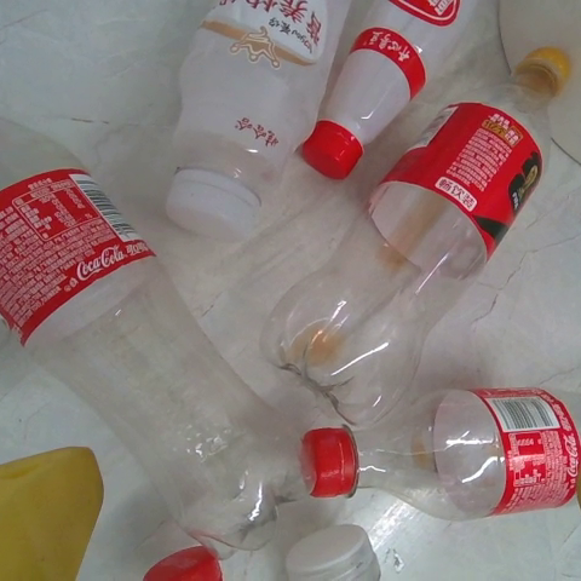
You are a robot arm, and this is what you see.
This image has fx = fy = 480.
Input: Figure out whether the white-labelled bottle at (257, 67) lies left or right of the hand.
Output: left
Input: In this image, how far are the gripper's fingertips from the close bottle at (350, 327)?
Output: 12.2 centimetres
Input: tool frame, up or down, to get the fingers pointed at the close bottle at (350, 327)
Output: down
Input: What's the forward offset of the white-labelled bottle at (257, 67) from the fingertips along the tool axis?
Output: 15.8 centimetres
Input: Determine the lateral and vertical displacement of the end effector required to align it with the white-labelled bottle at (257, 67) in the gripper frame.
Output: 3.4 centimetres to the left / 7.0 centimetres up
